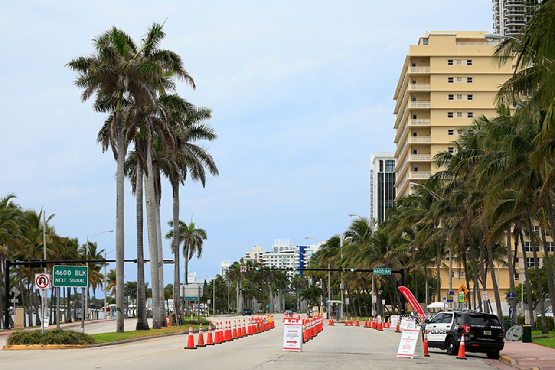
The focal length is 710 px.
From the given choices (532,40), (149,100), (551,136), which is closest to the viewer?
(532,40)

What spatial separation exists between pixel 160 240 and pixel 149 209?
20.1 feet

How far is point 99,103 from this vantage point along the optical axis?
1682 inches

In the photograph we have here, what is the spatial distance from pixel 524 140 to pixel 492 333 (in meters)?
10.4

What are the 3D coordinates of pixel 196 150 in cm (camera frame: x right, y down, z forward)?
(-634, -274, 5609)

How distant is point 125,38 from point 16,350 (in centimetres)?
1876

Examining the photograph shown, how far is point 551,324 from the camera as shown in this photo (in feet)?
161

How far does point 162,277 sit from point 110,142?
42.2 feet

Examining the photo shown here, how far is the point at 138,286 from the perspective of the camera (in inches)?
1745

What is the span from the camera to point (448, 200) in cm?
5175

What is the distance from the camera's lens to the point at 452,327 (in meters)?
26.3

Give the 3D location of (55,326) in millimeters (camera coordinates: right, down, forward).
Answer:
(-22354, 14269, 72062)

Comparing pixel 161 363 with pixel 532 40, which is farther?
pixel 161 363

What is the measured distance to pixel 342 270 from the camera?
2574 inches

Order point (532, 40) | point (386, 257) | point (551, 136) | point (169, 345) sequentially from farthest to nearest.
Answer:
point (386, 257)
point (169, 345)
point (551, 136)
point (532, 40)

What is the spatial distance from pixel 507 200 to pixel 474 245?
86.7ft

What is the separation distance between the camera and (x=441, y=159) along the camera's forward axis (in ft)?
191

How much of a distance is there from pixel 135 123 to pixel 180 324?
1966cm

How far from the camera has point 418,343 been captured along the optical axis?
2300 cm

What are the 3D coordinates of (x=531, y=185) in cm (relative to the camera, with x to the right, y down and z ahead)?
(1244, 3, 3497)

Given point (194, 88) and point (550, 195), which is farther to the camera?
point (194, 88)

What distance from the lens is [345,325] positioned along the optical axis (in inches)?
2724

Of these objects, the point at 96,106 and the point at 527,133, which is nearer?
the point at 527,133
